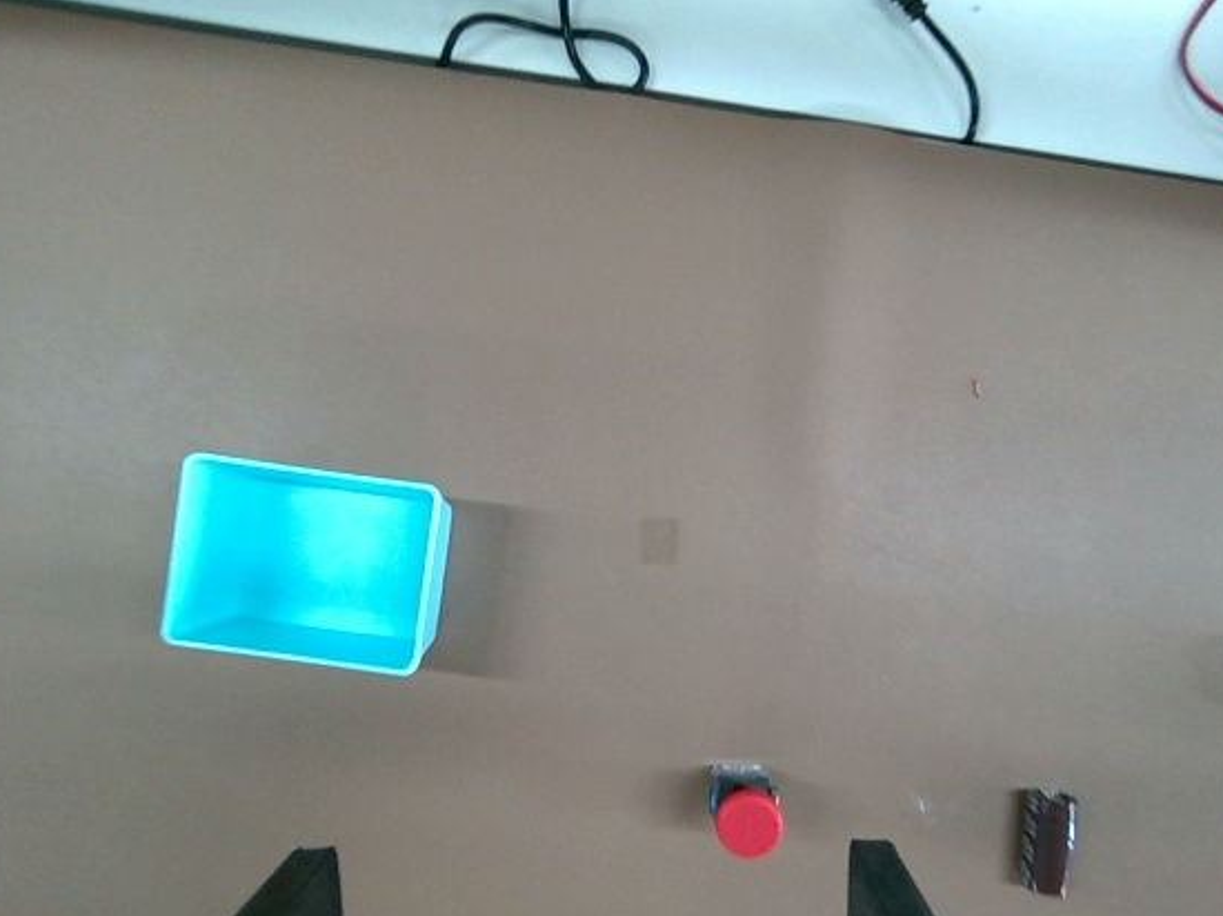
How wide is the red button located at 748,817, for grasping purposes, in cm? Roughly 3.8 centimetres.
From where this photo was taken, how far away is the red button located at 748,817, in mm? Roughly 489 millimetres.
